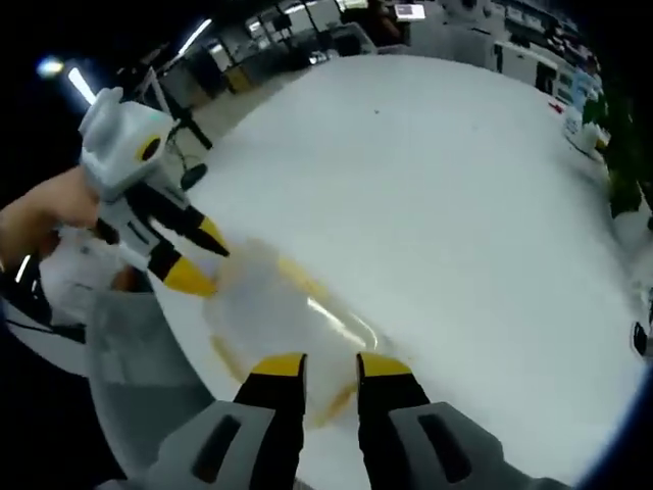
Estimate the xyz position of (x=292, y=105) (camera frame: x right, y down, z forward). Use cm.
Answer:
(-11.4, -44.0, 53.7)

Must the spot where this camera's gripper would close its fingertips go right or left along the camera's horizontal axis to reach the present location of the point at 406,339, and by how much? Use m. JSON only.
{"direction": "right", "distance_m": 0.067}

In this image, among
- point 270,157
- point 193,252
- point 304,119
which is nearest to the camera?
point 193,252

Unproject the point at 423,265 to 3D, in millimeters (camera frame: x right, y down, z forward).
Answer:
(106, 16, 229)

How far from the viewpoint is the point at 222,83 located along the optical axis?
11.178ft

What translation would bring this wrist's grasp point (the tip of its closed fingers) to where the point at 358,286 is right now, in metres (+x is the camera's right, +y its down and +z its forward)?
(0.021, -0.016, 0.114)

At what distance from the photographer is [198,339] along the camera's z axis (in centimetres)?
26.8

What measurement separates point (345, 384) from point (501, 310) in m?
0.189

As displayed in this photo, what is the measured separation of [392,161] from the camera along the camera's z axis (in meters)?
0.313

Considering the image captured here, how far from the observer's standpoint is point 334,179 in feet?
1.078

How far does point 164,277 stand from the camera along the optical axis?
0.140m

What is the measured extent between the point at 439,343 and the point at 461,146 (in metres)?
0.315

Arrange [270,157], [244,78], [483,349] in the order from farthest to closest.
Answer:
[244,78] > [270,157] > [483,349]

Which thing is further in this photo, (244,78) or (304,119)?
(244,78)

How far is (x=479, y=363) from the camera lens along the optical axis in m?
0.162

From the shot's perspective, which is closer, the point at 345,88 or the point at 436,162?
the point at 436,162

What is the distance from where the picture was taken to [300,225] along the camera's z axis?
1.003 ft

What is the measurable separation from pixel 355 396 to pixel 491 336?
0.158 m

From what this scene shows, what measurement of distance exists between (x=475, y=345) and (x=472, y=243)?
0.120 m

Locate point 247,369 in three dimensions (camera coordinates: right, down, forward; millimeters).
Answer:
(-104, 148, 230)

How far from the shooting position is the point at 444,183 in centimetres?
26.8

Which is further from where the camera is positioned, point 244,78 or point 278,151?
point 244,78

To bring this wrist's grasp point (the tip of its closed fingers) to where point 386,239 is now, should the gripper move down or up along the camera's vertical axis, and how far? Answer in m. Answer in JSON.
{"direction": "up", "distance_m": 0.070}

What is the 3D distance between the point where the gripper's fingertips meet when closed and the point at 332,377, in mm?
109

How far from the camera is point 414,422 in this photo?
0.047 meters

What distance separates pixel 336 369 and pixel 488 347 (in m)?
0.166

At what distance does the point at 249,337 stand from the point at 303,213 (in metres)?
0.189
